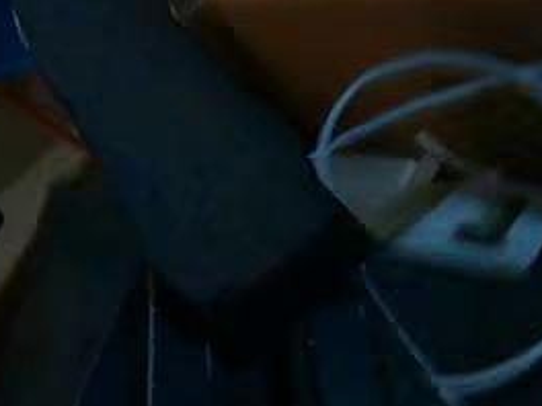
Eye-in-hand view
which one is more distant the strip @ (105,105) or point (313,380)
the strip @ (105,105)

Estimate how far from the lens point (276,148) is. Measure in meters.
0.091m

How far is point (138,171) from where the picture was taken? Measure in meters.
0.093m

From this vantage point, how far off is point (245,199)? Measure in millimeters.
86mm

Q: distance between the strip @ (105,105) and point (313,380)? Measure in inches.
1.7in

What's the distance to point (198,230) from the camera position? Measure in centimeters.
8.6cm

